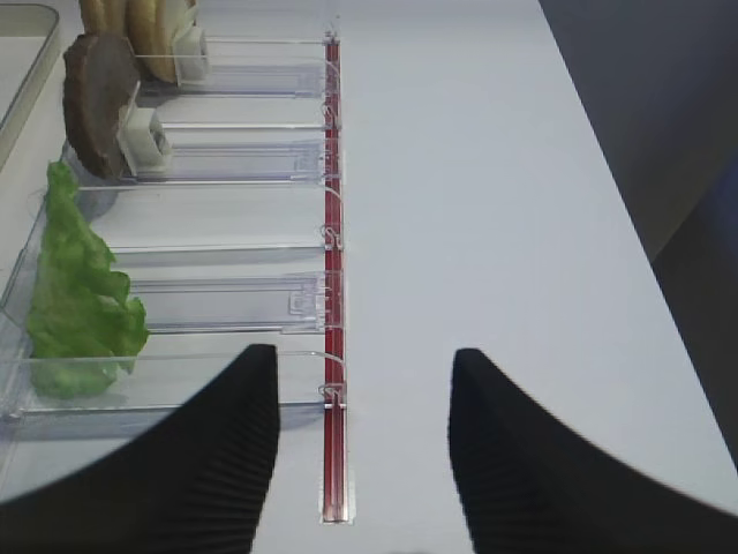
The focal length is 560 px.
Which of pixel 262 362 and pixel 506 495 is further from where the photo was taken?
pixel 262 362

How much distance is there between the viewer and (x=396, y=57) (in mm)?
478

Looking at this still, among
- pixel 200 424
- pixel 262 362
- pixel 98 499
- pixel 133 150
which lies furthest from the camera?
pixel 133 150

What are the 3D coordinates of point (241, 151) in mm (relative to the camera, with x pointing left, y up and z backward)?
(94, 77, -405)

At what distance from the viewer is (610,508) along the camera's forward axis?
62 millimetres

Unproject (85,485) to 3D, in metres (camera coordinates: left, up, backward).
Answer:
(0.033, -0.026, -0.066)

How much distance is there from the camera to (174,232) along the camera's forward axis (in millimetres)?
360

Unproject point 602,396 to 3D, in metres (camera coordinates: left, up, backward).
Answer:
(-0.123, -0.073, -0.302)

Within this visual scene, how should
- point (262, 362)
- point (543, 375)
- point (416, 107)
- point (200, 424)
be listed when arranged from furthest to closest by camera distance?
point (416, 107) → point (543, 375) → point (262, 362) → point (200, 424)

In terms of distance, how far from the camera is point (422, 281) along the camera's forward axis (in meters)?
0.343

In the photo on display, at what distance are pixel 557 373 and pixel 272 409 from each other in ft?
0.766

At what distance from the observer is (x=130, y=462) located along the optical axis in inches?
2.84

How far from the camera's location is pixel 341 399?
0.296m

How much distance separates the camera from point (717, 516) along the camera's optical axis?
0.199 ft

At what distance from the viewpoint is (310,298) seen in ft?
1.093

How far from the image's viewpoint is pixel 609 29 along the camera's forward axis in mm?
611

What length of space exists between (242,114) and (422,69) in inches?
6.03

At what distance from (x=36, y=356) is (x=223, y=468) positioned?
0.249m

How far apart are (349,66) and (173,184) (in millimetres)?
180

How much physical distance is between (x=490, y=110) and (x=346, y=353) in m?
0.237

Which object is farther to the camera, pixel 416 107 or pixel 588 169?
pixel 416 107

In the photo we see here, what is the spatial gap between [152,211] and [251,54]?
17.9 centimetres

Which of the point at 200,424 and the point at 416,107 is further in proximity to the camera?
the point at 416,107
